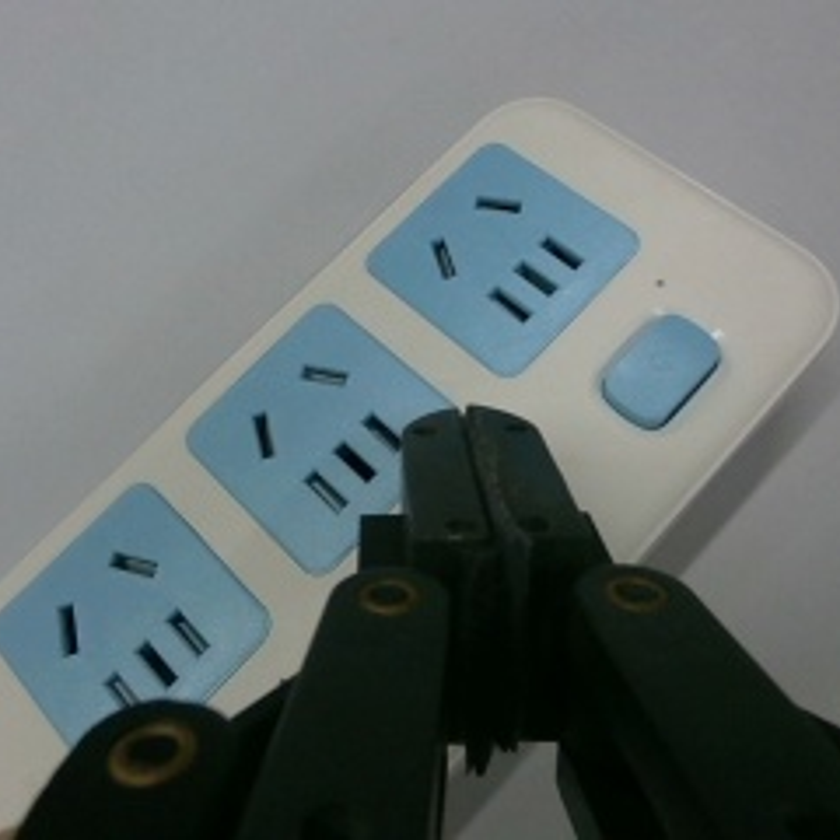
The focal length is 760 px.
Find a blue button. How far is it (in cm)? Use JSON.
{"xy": [666, 358], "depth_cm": 11.8}
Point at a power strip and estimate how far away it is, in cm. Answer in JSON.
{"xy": [565, 292], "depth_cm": 12.6}
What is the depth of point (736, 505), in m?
0.139
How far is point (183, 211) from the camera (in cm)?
18.2
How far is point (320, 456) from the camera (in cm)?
12.1
